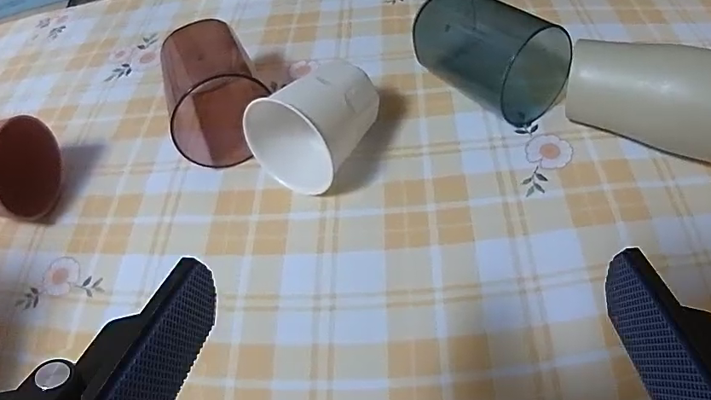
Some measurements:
If the red cup seen at (212, 84) were mistakenly moved to exactly where the beige cup seen at (662, 95) is, would it shift to the right or left? right
Which side of the red cup seen at (212, 84), right or left in the camera view, faces away from the white cup seen at (331, 125)? left
In image terms, which way, left or right, should the gripper shift to go from the white cup seen at (331, 125) over to the beige cup seen at (662, 95)? right
